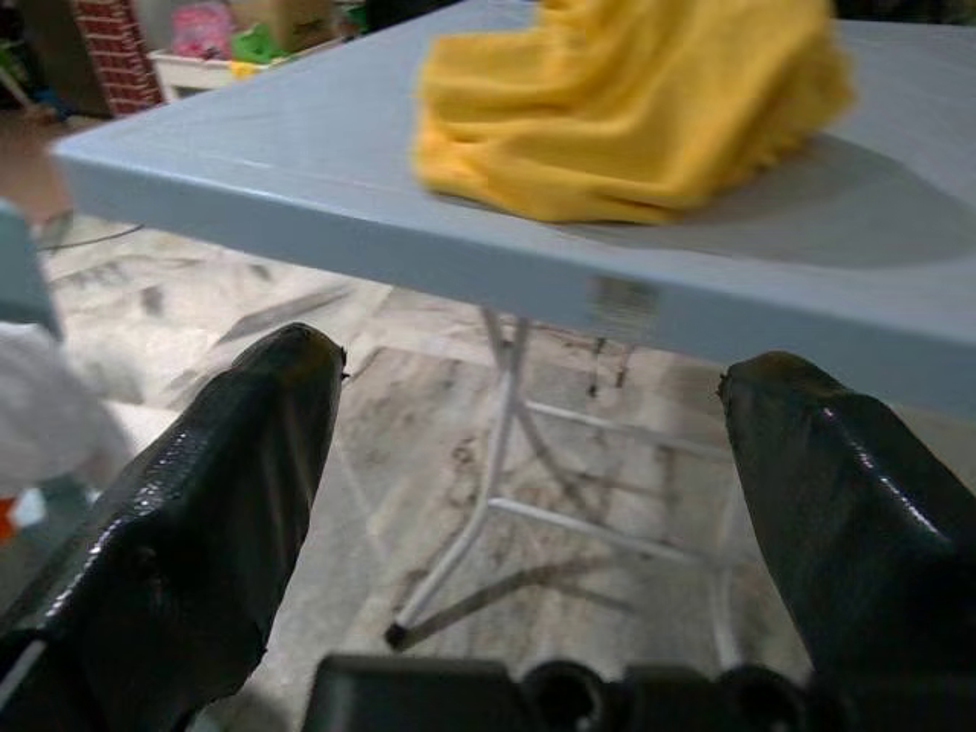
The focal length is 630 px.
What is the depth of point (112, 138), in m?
0.44
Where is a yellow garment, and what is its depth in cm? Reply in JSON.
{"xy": [618, 110], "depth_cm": 32.4}
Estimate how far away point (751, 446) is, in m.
0.09
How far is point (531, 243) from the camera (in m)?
0.32
